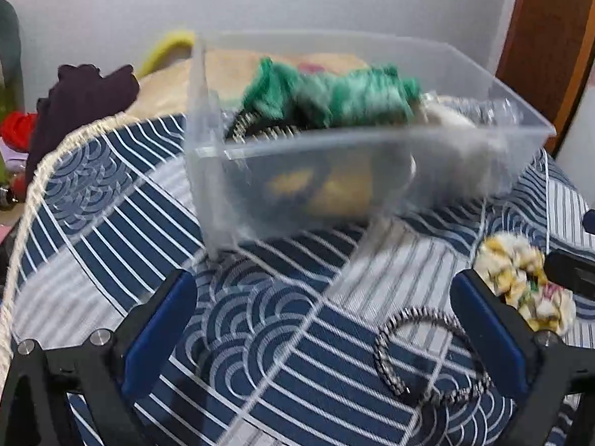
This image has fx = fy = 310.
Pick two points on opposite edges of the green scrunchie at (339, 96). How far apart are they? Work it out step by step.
Physical size ≈ 10.1 cm
Edge pixels: (246, 89), (416, 101)
Apparent size = sqrt((416 - 246)^2 + (101 - 89)^2) = 170 px
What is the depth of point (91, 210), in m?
0.166
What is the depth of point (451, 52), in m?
0.287
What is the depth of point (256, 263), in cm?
16.4
